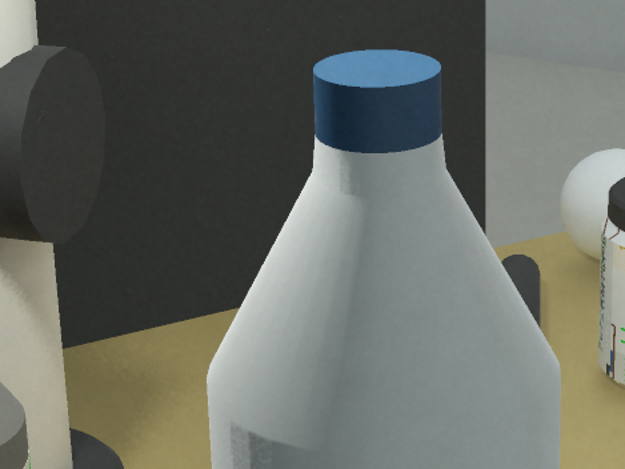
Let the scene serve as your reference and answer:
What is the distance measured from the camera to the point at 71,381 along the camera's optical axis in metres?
1.003

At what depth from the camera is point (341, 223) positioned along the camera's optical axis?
1.451ft

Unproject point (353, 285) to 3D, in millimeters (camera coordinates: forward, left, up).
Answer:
(439, -10, -12)

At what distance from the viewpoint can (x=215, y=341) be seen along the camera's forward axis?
41.05 inches

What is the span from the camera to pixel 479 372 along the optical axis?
44.2 centimetres

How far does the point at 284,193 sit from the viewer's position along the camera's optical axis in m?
1.435

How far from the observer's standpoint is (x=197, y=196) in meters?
1.402

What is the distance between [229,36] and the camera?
1.372m

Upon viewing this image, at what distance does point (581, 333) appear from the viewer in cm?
103.6

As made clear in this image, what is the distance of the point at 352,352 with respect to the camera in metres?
0.438

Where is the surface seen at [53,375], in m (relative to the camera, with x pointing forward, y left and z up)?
(0.810, 0.109, -0.059)

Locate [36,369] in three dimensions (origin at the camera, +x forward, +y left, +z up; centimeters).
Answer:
(80.0, 11.5, -5.6)
